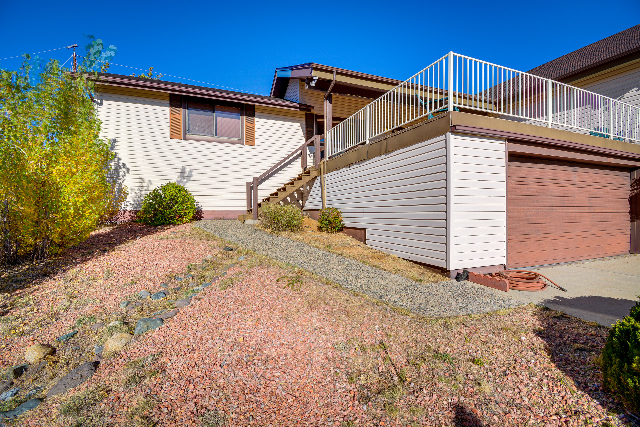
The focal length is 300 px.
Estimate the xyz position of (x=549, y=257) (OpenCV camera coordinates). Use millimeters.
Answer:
(4750, 905, 6191)

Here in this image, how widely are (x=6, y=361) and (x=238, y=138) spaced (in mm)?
9122

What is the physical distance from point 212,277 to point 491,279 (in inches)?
172

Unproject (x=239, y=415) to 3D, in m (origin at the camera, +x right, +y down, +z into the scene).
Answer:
(-0.57, 1.43, 2.12)

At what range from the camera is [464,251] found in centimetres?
495

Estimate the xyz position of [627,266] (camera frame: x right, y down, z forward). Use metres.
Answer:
(6.41, 1.11, 6.24)

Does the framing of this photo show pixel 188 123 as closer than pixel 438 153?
No

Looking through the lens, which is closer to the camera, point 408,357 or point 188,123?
point 408,357

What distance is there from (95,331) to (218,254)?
253cm

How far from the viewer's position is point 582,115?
821 centimetres

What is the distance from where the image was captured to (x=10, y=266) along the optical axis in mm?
4871

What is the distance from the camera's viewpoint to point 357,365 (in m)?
2.63

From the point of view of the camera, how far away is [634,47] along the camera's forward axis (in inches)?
325

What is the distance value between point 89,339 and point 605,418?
14.9 feet

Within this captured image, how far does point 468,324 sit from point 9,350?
15.8ft

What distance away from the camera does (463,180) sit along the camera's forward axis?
16.1ft

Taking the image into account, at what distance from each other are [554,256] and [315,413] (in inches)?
255

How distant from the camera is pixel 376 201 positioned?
6.94 m

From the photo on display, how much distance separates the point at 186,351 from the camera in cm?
285

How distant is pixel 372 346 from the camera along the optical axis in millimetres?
2846

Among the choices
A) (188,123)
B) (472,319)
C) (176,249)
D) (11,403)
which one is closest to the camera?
(11,403)

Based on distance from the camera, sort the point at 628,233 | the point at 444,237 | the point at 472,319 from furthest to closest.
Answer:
the point at 628,233, the point at 444,237, the point at 472,319

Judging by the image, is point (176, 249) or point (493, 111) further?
point (176, 249)
